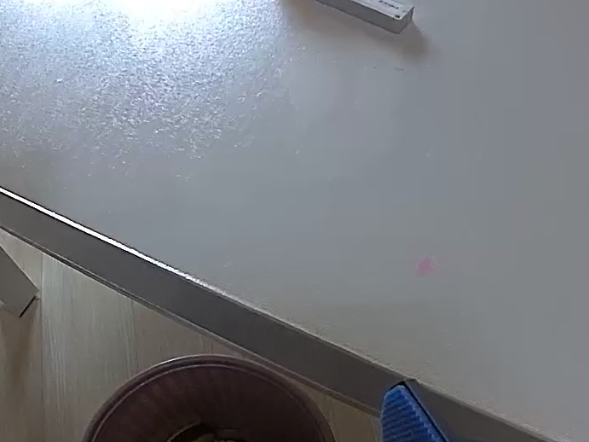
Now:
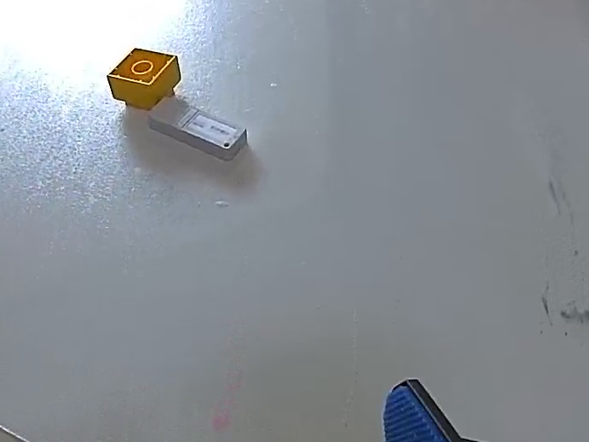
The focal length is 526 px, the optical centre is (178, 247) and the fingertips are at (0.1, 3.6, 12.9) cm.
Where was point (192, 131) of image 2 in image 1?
[362, 2]
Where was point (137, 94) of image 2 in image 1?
out of view
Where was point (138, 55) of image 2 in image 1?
out of view
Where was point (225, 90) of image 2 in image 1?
out of view
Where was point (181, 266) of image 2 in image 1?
[365, 118]
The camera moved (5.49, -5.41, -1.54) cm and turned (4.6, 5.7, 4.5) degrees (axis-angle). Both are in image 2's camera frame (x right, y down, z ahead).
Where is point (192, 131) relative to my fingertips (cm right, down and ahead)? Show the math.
Same point in image 1: (362, 2)
Lens distortion: too large to triangulate
Depth ≈ 28.2 cm
Right of the camera = (x − centre x) × depth / focal length = (192 − 178) × 28.2 / 526 = 0.8 cm
Down from the camera = (y − centre y) × depth / focal length = (131 − 247) × 28.2 / 526 = -6.2 cm
From the fingertips = (right, down, depth) − fingertips = (0.8, -6.2, 28.2) − (0.1, 3.6, 12.9) = (0.7, -9.8, 15.3) cm
Between the fingers? no
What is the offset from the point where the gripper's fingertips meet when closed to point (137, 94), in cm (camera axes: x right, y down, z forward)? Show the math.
Same point in image 1: out of view, so can't triangulate
Depth ≈ 30.0 cm
Right of the camera ≈ -2.4 cm
Down from the camera ≈ -9.0 cm
From the fingertips = (right, down, depth) − fingertips = (-2.4, -9.0, 30.0) − (0.1, 3.6, 12.9) = (-2.5, -12.6, 17.1) cm
Between the fingers? no
